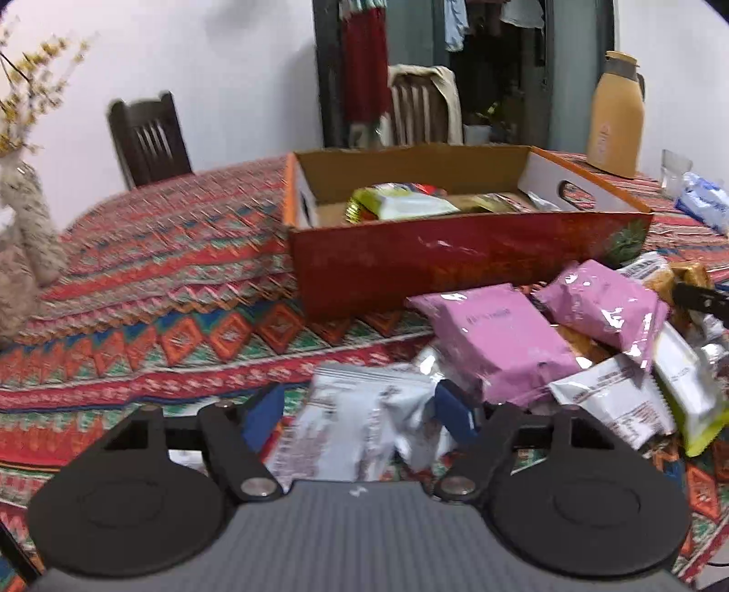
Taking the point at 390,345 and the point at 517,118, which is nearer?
the point at 390,345

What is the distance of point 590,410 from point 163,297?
322 mm

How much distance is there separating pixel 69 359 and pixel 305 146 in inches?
73.51

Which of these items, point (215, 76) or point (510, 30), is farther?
point (510, 30)

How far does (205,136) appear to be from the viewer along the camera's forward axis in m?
1.378

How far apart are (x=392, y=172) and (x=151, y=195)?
0.477m

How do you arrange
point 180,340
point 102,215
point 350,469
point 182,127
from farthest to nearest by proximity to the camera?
1. point 182,127
2. point 102,215
3. point 180,340
4. point 350,469

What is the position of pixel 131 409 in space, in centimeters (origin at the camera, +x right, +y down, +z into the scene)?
(-14.2, 6.6, 17.1)

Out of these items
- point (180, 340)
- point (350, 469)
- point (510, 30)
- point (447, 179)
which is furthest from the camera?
point (510, 30)

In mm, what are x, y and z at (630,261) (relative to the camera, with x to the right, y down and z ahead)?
(261, -41, 251)

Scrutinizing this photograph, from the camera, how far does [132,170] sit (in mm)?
696

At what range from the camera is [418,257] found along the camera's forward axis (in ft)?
0.690

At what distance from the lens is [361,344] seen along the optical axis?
8.44 inches

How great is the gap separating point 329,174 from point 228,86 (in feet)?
5.378

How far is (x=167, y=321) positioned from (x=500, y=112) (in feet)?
14.054

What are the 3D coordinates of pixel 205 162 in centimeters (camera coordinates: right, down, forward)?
(-72.7, -66.5, 138.4)

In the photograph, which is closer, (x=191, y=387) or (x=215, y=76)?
(x=191, y=387)

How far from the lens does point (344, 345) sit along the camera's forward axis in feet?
0.702

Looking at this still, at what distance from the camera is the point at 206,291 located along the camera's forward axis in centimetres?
26.9

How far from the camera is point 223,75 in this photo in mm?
1427

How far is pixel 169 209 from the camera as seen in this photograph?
0.460 m

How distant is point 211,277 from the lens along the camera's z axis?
286mm

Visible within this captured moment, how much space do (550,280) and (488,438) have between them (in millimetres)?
214
